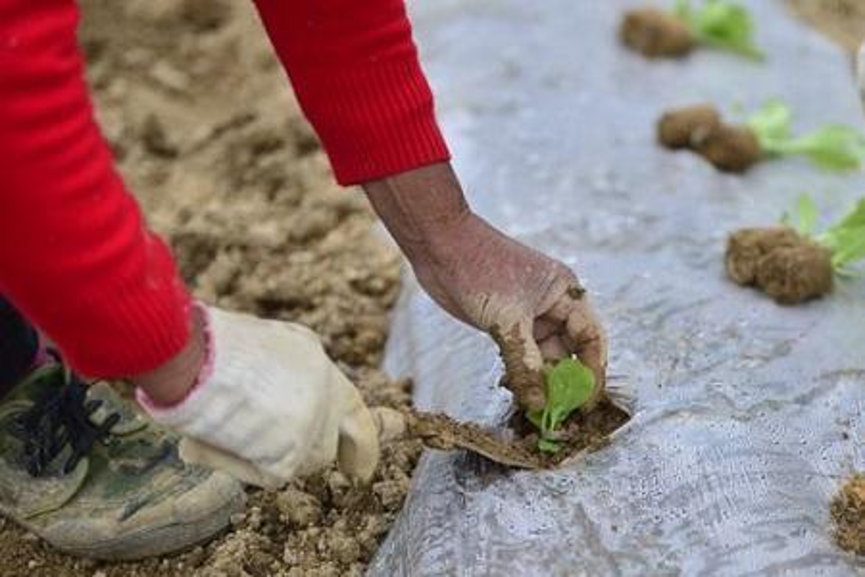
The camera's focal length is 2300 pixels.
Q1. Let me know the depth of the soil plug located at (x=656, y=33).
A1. 7.1 ft

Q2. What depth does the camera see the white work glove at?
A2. 4.2 ft

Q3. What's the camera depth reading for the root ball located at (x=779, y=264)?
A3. 5.5 ft

